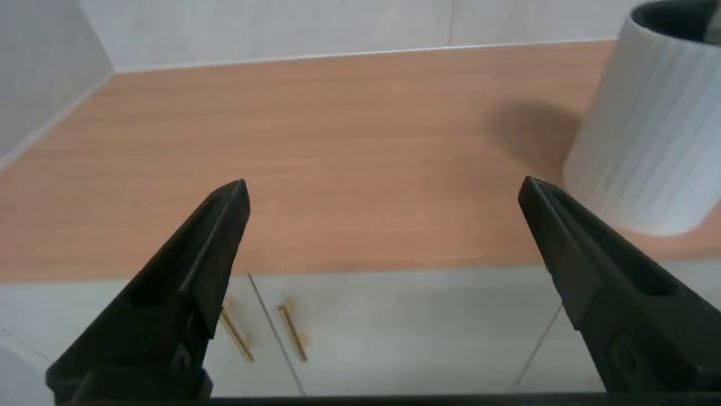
Q1. How far into the scene is pixel (x=676, y=116), counting from the camera? No need to be exact.
A1. Approx. 292 mm.

Q2. Depth estimate for pixel (x=649, y=192), please. No need to be exact.
A2. Approx. 340 mm.

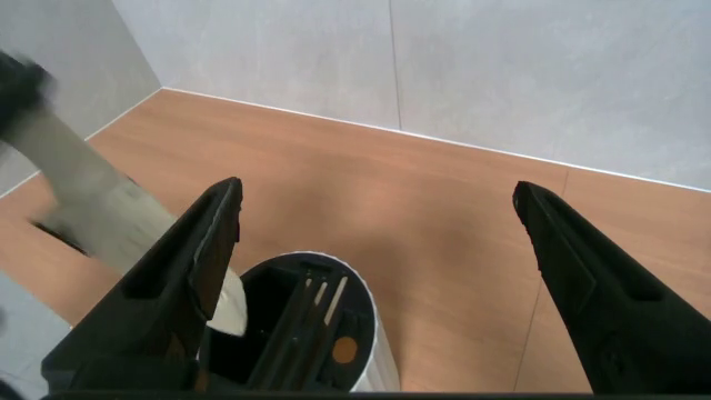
Q3. How far into the scene is pixel (x=473, y=350), counting from the camera? No need to be exact.
A3. Approx. 444 mm.

Q4. Depth estimate for pixel (x=343, y=369), please. No need to be exact.
A4. Approx. 265 mm.

